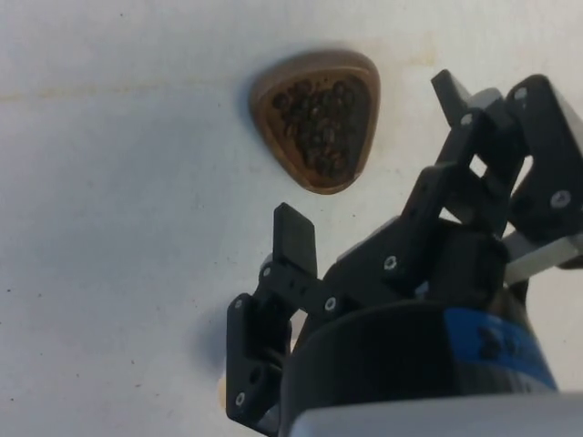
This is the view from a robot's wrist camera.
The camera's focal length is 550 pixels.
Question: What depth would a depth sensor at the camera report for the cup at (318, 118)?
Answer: Roughly 0.338 m.

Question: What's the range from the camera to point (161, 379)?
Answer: Maybe 0.492 m.

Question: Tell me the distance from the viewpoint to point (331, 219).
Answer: About 0.399 m from the camera.

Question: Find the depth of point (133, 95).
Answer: About 0.324 m.

